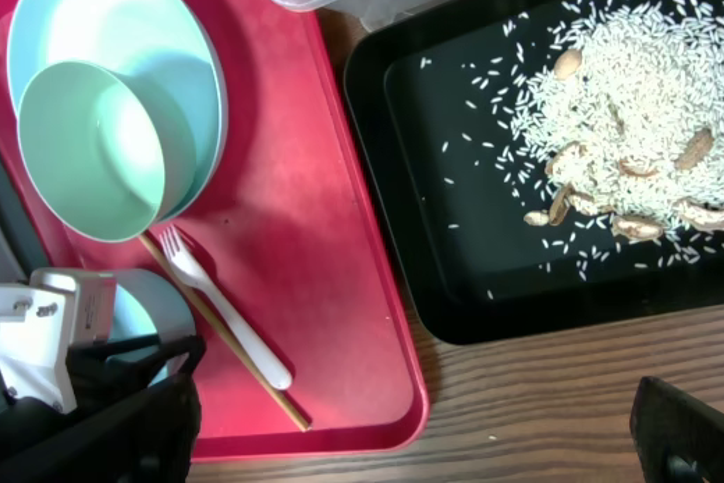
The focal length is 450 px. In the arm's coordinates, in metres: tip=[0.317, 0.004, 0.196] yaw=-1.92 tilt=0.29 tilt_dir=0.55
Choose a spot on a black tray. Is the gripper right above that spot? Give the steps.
Black tray: at (472, 259)
Where the gripper would land: (490, 210)
Error right in the picture ≈ -0.010 m
Error up in the picture ≈ -0.033 m
Picture right, in the arm's axes = (cos(yaw), sin(yaw)) = (cos(-1.92), sin(-1.92)) = (-0.342, -0.940)
Picture up, in the arm's axes = (-sin(yaw), cos(yaw)) = (0.940, -0.342)
Move = error right * picture right + error up * picture up = -0.010 * (-0.342, -0.940) + (-0.033) * (0.940, -0.342) = (-0.028, 0.021) m
Target = tip + move = (0.317, 0.004) + (-0.028, 0.021) = (0.289, 0.025) m
Length of the move = sqrt((-0.028)^2 + 0.021^2) = 0.035 m
Lined up (within 0.02 m)? 0.035 >= 0.02, so no
